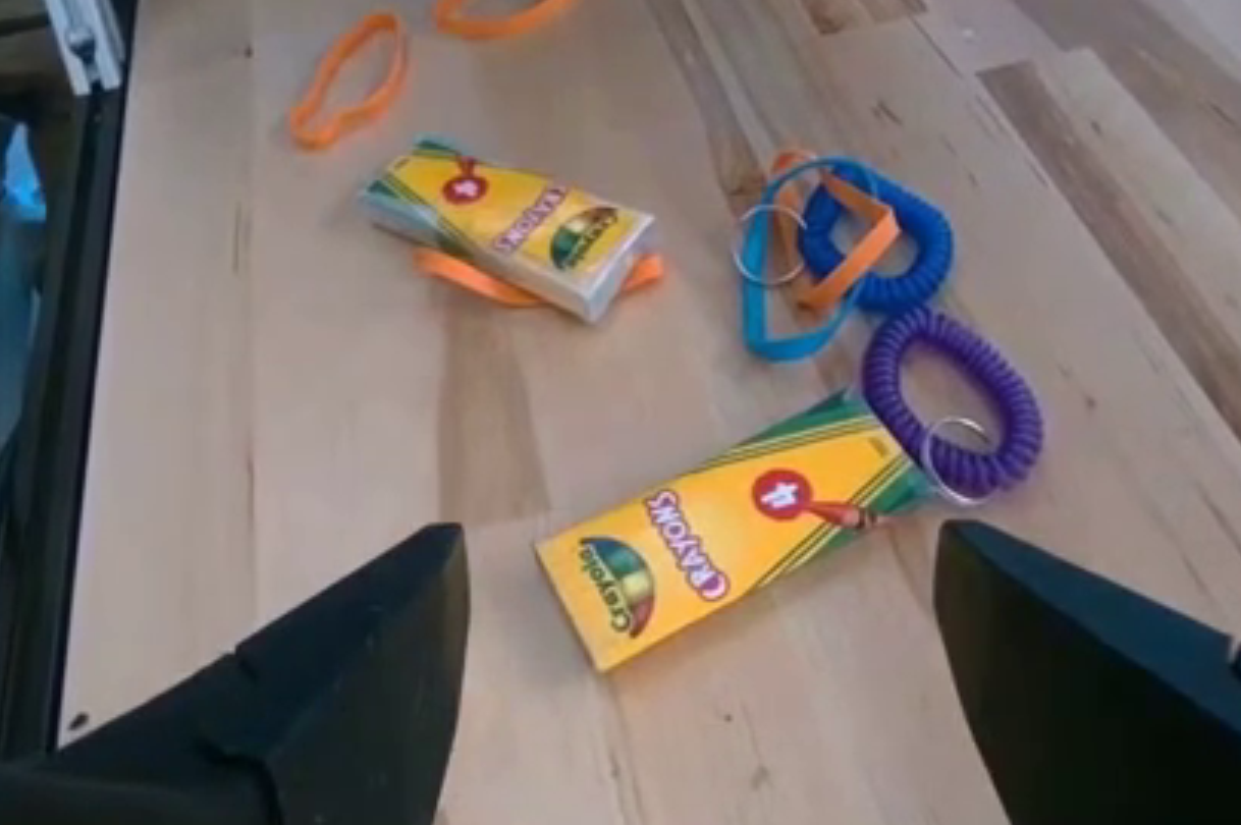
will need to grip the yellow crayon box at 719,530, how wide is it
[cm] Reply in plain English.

About 3.5 cm.

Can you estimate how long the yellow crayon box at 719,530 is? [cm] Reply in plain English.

That's around 9.5 cm.

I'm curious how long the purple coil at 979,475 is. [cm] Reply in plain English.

5.8 cm or so.

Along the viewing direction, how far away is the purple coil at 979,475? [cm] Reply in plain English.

25.7 cm, roughly.

